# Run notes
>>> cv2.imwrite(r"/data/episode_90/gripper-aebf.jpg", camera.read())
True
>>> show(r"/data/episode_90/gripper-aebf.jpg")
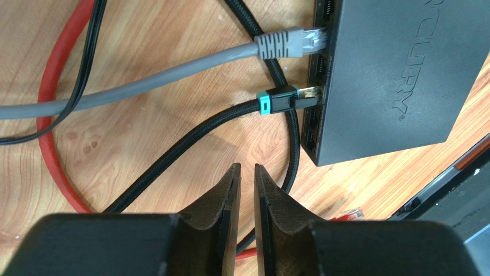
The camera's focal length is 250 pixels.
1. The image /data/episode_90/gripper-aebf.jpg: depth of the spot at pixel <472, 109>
about 19.9 cm
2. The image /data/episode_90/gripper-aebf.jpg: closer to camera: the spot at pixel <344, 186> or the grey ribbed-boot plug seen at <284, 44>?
the grey ribbed-boot plug seen at <284, 44>
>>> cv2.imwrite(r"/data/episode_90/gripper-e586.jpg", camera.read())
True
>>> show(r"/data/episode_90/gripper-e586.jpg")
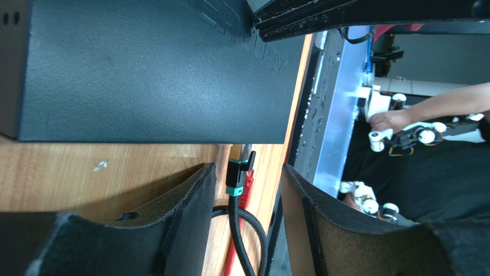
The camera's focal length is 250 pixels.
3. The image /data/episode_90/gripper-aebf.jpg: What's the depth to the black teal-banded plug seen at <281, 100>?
about 13.6 cm
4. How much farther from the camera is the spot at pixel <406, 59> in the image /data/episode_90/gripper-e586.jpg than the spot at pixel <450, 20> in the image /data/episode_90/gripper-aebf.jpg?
400.3 cm
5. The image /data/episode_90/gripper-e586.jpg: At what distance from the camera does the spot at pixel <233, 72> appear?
about 10.9 cm
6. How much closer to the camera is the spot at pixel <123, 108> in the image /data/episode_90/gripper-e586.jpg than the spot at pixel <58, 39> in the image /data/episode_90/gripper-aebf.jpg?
4.1 cm
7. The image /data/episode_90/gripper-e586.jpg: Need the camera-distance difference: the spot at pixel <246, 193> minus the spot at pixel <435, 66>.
about -366.9 cm
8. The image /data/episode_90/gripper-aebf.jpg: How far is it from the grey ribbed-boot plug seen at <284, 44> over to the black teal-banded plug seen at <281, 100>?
about 3.0 cm
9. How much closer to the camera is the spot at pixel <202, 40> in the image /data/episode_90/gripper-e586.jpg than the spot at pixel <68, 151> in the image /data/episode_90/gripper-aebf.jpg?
4.9 cm
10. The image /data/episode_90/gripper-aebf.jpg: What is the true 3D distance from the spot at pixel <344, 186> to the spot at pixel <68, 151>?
about 20.0 cm
